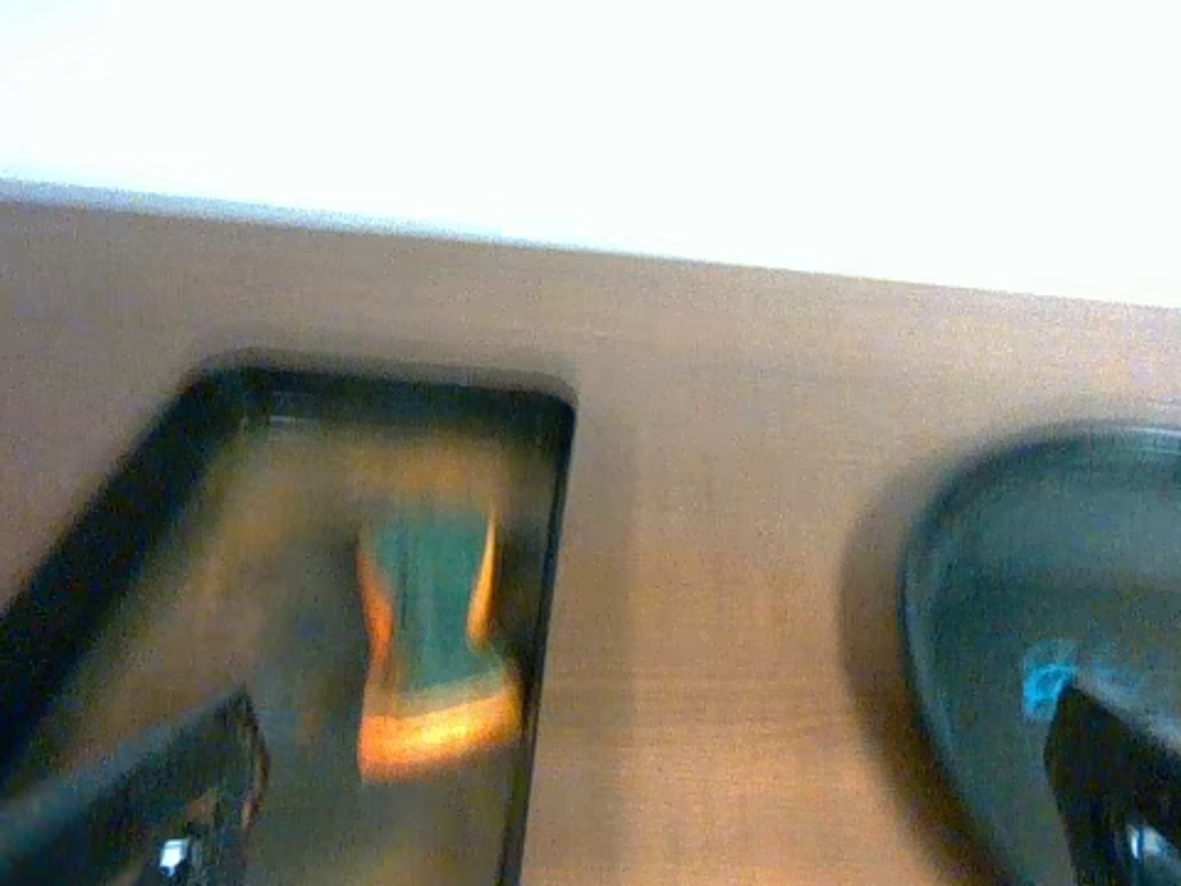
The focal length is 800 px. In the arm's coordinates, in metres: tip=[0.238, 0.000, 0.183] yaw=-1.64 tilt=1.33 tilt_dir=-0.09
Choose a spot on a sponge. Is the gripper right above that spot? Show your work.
Sponge: at (434, 628)
Where the gripper would land: below the picture
Gap right in the picture ≈ -0.066 m
Gap up in the picture ≈ 0.127 m
Picture right, in the arm's axes = (cos(yaw), sin(yaw)) = (cos(-1.64), sin(-1.64)) = (-0.069, -0.998)
Picture up, in the arm's axes = (-sin(yaw), cos(yaw)) = (0.998, -0.069)
Move = gap right · picture right + gap up · picture up = -0.066 · (-0.069, -0.998) + 0.127 · (0.998, -0.069) = (0.131, 0.057) m
Goal = tip + move = (0.238, 0.000) + (0.131, 0.057) = (0.369, 0.057) m
Length of the move = √(0.131² + 0.057²) = 0.143 m
Lined up (within 0.02 m)? 0.143 ≥ 0.02, so no
